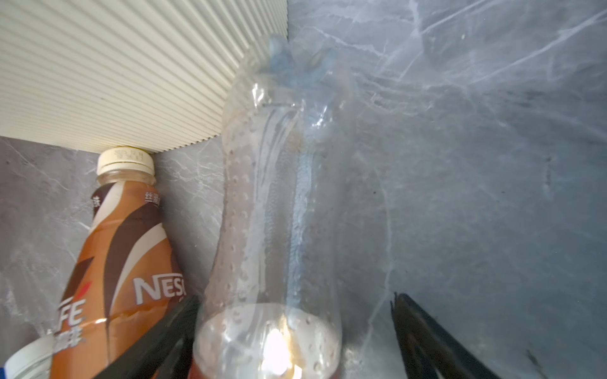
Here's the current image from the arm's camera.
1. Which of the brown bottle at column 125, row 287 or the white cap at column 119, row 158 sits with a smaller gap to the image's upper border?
The white cap
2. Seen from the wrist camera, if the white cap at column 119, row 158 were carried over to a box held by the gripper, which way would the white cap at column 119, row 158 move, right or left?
Right
